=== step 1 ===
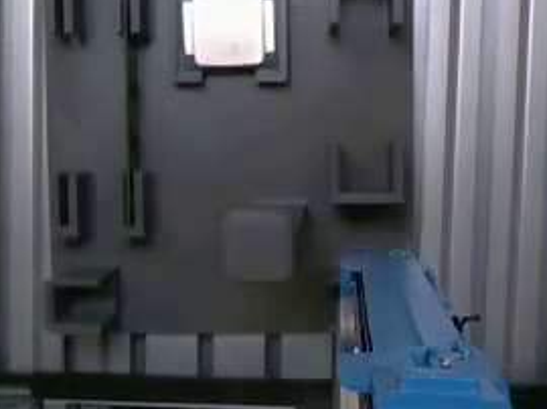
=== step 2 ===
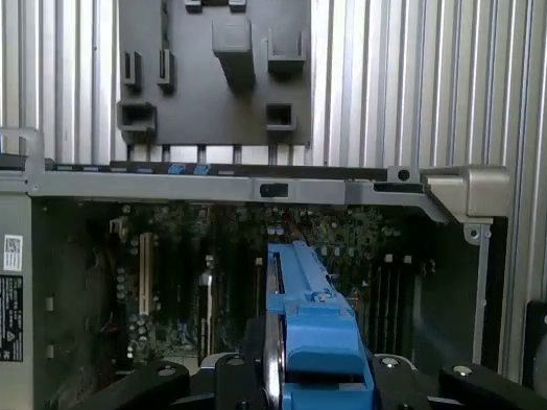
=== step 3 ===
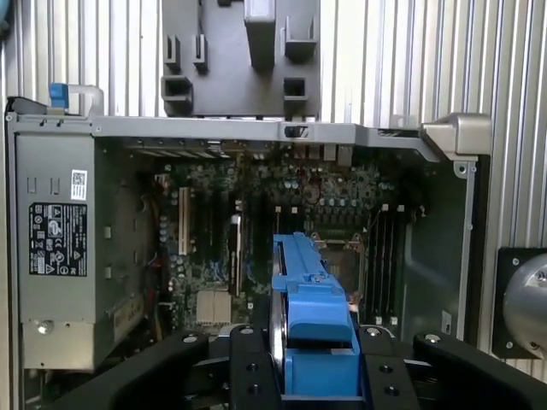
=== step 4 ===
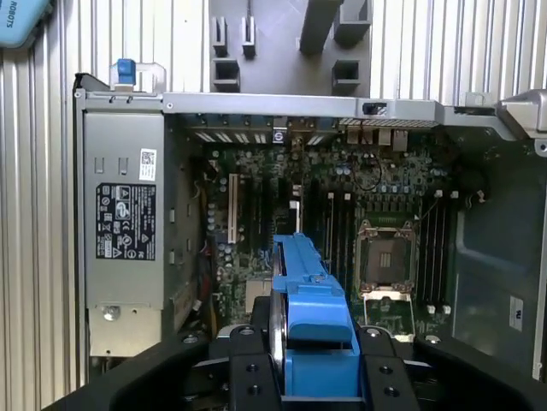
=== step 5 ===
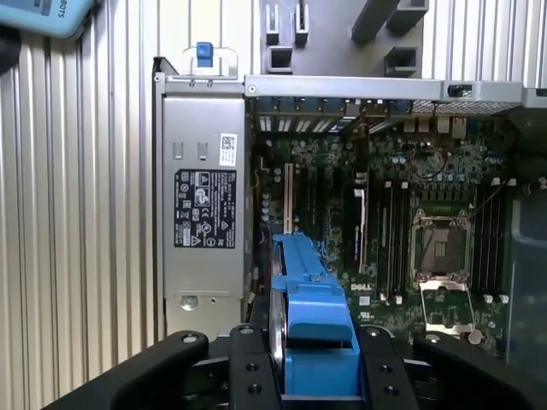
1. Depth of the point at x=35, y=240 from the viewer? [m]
From the lens, the point at x=35, y=240 is about 0.436 metres away.
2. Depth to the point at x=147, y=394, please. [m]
The distance from the camera to the point at x=147, y=394 is 0.089 metres.
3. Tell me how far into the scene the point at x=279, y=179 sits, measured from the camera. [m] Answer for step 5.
The point at x=279, y=179 lies at roughly 0.407 metres from the camera.
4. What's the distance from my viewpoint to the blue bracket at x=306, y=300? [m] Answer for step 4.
The image puts the blue bracket at x=306, y=300 at a depth of 0.111 metres.
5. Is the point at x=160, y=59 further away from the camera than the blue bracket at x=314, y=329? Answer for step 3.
Yes
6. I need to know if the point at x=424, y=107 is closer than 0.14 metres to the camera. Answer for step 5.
No
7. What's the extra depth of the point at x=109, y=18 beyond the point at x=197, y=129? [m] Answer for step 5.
Measured from the camera, the point at x=109, y=18 sits behind the point at x=197, y=129 by 0.152 metres.
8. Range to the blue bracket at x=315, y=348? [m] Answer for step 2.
The image puts the blue bracket at x=315, y=348 at a depth of 0.104 metres.
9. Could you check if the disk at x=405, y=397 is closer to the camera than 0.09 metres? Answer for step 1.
No
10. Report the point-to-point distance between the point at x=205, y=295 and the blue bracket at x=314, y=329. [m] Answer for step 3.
Straight-line distance, the point at x=205, y=295 to the blue bracket at x=314, y=329: 0.353 metres.
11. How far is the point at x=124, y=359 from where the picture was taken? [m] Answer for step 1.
In camera coordinates, the point at x=124, y=359 has a depth of 0.474 metres.
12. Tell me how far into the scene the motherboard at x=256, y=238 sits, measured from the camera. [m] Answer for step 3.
From the lens, the motherboard at x=256, y=238 is about 0.433 metres away.
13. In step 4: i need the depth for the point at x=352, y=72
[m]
Relative to the camera, the point at x=352, y=72 sits at a depth of 0.410 metres.
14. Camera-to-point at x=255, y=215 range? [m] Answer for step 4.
The z-distance from the camera to the point at x=255, y=215 is 0.423 metres.
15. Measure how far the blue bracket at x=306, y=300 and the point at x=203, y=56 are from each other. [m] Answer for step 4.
The straight-line distance between the blue bracket at x=306, y=300 and the point at x=203, y=56 is 0.407 metres.
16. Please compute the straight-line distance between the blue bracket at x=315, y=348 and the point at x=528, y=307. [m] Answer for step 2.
The segment joining the blue bracket at x=315, y=348 and the point at x=528, y=307 has a length of 0.476 metres.
